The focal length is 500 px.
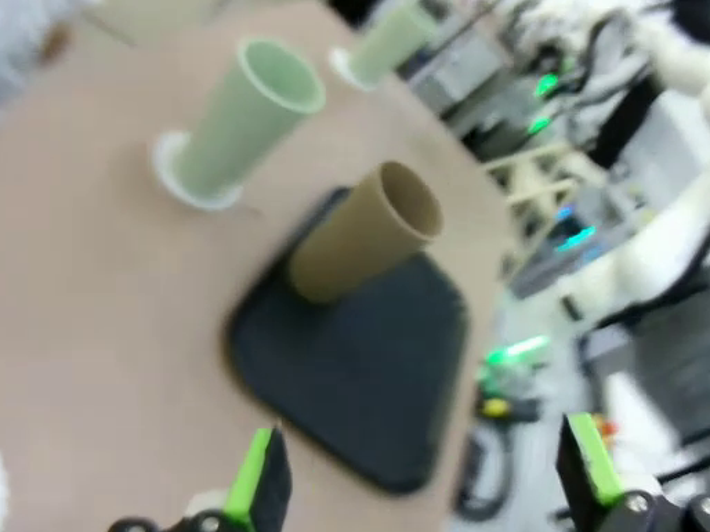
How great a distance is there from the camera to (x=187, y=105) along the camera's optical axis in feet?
1.792

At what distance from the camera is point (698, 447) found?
2596 mm

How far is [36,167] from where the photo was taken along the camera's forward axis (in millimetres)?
383

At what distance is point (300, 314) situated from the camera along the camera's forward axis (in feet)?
1.667

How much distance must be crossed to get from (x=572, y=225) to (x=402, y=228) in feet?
8.465

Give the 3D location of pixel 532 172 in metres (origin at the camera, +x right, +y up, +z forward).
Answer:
(0.747, 0.397, 2.015)

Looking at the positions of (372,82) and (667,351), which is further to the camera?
(667,351)

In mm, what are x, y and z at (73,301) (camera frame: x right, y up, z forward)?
(-225, -29, 360)

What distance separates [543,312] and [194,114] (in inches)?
28.83

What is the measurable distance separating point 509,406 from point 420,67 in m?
1.726

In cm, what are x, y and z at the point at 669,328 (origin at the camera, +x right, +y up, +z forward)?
(237.9, -48.2, 329.9)

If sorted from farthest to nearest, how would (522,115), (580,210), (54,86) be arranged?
(580,210) > (522,115) > (54,86)

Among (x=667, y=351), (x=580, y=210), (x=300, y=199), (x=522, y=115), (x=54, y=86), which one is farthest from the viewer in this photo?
(x=667, y=351)

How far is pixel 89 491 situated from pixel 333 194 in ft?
1.460

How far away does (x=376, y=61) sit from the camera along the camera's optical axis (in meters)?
0.815

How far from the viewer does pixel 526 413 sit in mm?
871

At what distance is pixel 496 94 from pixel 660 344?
93.63 inches

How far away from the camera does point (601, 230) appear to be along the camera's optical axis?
91.86 inches

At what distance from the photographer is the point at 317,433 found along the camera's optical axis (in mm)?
438

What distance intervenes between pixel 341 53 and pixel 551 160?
1.466m

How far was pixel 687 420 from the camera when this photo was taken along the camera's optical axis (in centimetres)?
290.9

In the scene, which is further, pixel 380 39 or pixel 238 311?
pixel 380 39

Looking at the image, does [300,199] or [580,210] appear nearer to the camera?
[300,199]
